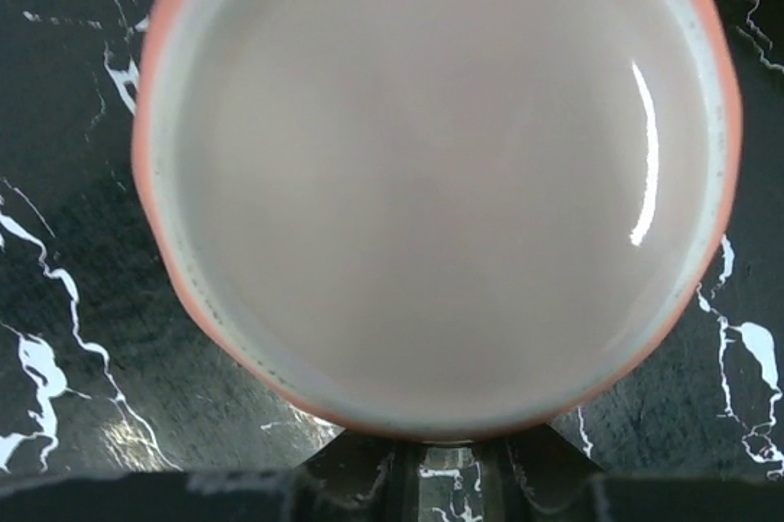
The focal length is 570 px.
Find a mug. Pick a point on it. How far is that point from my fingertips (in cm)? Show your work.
Where the fingertips would meet: pixel (451, 378), depth ≈ 14.9 cm
Mug: pixel (434, 178), depth ≈ 6.9 cm
Forward = object depth − fingertip depth = 6.9 − 14.9 = -8.0 cm
Right of the fingertips ≈ -0.1 cm
Down from the fingertips ≈ -3.5 cm
Distance = √(forward² + right² + down²) = √((-8.0)² + (-0.1)² + (-3.5)²) = 8.7 cm
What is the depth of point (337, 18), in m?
0.063
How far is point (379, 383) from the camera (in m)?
0.081
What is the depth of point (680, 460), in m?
0.192
